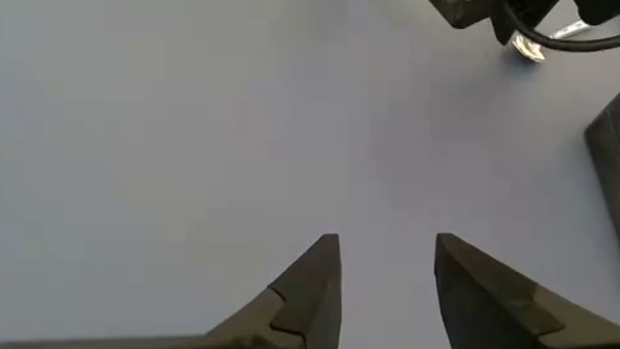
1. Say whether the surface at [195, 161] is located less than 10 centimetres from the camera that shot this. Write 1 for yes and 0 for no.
0
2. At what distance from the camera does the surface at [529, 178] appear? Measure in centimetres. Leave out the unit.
30.6
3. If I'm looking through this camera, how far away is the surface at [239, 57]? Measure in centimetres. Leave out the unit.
31.0
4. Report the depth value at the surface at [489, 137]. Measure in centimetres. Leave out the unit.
32.1
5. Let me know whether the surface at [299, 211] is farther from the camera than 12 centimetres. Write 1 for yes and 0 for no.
1
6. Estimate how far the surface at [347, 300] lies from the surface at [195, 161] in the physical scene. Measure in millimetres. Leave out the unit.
123
